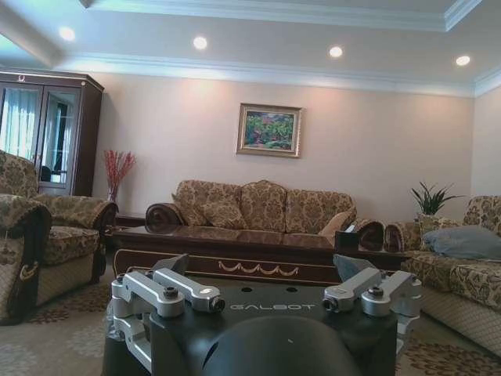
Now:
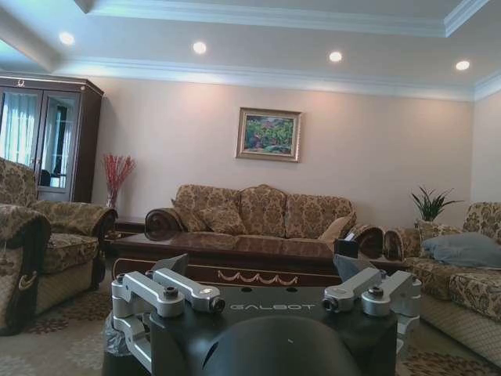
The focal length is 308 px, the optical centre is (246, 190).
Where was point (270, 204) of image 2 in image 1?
[270, 200]
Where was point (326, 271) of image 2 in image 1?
[327, 262]
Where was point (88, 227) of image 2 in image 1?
[89, 220]
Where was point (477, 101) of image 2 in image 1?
[477, 97]
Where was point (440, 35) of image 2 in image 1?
[440, 30]
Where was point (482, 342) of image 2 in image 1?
[482, 332]
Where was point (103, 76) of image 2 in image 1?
[104, 72]
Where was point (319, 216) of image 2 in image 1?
[320, 211]
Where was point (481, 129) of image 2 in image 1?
[481, 125]
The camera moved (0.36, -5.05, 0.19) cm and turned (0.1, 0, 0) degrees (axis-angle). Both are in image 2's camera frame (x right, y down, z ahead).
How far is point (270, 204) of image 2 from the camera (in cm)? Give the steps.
Match in image 1: (270, 200)
Lens distortion: small
Without the rotation = (270, 200) rotated by (-0.1, 0, 0) degrees = (270, 201)
Parallax in y = 201 - 204 = -3 px, too small to triangulate
Depth by eye ≈ 359.0 cm
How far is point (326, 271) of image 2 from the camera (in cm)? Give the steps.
Match in image 1: (327, 262)
Lens distortion: small
Without the rotation = (327, 262) rotated by (-0.1, 0, 0) degrees = (327, 263)
Parallax in y = 263 - 271 = -8 px, too small to triangulate
Depth by eye ≈ 174.5 cm
